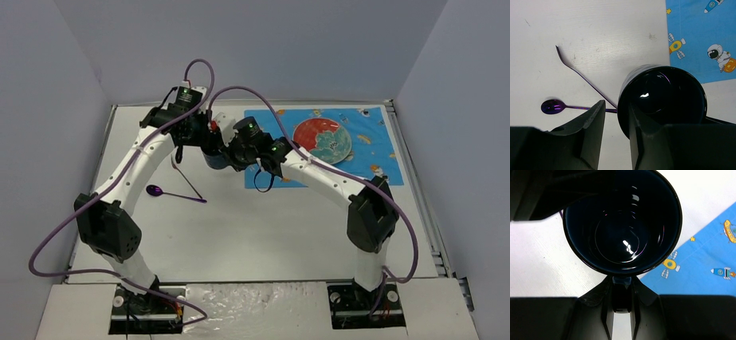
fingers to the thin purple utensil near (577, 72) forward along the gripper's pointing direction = 162 mm
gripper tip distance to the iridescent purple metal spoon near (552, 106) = 249 mm
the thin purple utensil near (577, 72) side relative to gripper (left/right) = Left
